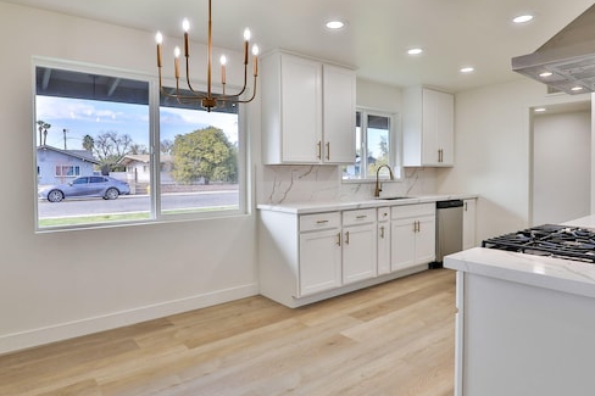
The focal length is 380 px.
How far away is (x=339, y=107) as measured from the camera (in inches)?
165

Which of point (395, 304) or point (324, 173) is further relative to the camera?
point (324, 173)

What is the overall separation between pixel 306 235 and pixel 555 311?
239 cm

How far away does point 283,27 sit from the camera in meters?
3.10

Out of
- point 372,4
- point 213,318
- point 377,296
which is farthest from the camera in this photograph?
point 377,296

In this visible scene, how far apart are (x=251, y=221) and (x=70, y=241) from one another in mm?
1640

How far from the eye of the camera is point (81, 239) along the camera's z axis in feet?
9.80

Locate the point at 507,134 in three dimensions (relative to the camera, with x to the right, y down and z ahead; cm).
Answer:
(285, -87, 513)

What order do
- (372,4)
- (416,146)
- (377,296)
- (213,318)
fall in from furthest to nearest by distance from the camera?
(416,146), (377,296), (213,318), (372,4)

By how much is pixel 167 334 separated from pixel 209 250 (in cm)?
86

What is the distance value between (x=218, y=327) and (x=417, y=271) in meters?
2.76

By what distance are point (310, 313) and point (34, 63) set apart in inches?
119

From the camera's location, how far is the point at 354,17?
2922 mm

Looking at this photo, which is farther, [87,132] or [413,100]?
[413,100]

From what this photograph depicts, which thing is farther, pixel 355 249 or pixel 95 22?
pixel 355 249

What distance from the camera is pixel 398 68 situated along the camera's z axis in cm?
444

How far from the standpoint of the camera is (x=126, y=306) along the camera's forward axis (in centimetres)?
322

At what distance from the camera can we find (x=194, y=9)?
273cm

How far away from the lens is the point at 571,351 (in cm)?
129

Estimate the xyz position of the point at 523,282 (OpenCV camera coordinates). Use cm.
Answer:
(79, 29, 135)

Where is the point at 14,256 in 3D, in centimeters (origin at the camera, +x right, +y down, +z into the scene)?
(-206, 42, 273)

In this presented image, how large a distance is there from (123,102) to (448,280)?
12.9 feet

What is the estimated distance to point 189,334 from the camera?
304 centimetres
